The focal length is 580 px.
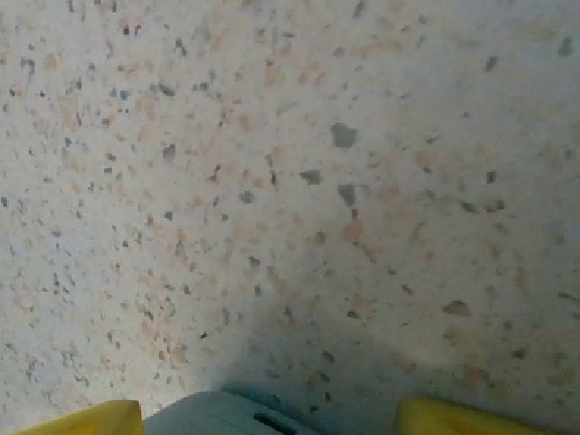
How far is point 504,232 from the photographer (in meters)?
0.076

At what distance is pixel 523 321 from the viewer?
0.077 m

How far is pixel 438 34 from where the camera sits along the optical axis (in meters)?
0.074

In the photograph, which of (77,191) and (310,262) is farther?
(77,191)

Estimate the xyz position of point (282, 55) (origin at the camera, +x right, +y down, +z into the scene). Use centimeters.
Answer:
(-0.1, -2.5, 8.8)

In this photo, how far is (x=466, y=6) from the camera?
71mm

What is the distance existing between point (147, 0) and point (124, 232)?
0.049 metres

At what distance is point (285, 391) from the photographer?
0.108m

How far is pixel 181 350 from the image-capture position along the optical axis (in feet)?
0.406

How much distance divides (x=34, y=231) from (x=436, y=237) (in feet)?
0.362

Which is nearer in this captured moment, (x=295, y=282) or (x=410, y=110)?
(x=410, y=110)

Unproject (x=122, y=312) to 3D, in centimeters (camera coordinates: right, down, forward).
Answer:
(-3.9, 2.2, 13.4)

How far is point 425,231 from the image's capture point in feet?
0.270

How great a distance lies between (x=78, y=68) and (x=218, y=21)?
0.041 m

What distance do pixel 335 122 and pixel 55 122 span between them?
74 mm

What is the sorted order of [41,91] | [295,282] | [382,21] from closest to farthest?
1. [382,21]
2. [295,282]
3. [41,91]

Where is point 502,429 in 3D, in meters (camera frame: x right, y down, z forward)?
(0.028, 0.028, 0.078)

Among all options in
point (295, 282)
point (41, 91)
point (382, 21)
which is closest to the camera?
point (382, 21)

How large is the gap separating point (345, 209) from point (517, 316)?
0.028m

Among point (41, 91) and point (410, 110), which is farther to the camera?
point (41, 91)

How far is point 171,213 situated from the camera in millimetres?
113

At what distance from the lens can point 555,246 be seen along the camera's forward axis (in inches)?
2.85
